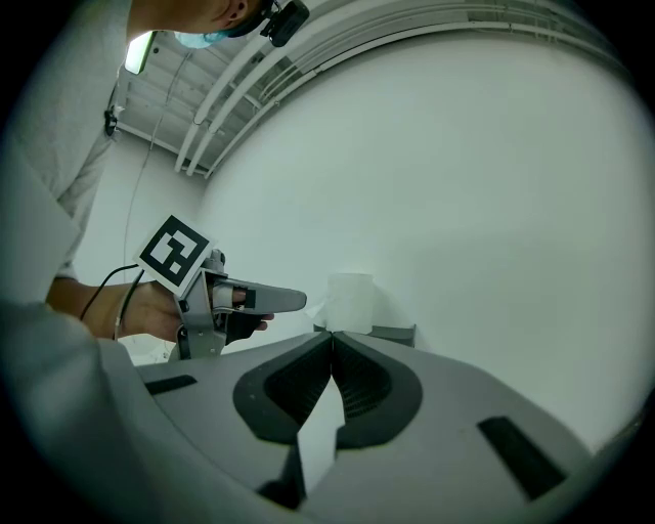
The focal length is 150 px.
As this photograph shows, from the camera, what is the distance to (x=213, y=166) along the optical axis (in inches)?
62.39

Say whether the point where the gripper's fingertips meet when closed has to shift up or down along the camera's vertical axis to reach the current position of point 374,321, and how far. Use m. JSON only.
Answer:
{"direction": "down", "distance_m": 0.079}

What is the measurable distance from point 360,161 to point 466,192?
28.5 cm

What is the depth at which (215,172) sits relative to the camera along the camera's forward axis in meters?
1.657

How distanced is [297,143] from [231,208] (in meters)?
0.599

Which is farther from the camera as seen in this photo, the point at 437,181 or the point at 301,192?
the point at 301,192

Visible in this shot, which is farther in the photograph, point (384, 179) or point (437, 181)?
point (384, 179)

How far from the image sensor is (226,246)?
813mm

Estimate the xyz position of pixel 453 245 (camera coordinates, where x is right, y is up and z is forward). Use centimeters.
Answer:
(23.5, 2.6, 24.4)

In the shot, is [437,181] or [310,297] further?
[310,297]

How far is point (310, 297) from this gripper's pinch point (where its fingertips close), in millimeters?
307

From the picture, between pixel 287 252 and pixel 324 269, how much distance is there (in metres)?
0.165

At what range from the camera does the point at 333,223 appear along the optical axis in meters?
0.409

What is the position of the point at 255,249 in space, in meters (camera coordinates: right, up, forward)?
(-0.307, 0.040, 0.610)

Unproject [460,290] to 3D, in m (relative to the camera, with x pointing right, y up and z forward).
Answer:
(0.236, -0.057, 0.226)

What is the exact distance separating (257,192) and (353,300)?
73.2 cm

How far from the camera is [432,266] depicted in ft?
0.857

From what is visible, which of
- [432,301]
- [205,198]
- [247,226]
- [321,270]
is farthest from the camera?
[205,198]

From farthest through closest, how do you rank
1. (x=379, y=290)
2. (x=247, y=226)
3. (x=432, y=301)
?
(x=247, y=226) → (x=379, y=290) → (x=432, y=301)

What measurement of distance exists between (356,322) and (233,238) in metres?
0.800

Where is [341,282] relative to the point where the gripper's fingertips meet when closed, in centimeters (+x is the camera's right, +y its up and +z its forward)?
(2.8, 1.2, 15.2)

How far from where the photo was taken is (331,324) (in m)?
0.257

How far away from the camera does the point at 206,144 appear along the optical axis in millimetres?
1212

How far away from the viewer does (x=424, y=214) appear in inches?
11.17

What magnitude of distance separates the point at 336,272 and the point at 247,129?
1669 mm

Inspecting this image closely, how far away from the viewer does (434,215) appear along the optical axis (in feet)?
0.892

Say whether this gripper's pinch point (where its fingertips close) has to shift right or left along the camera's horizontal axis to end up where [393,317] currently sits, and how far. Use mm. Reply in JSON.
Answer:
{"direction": "right", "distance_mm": 136}
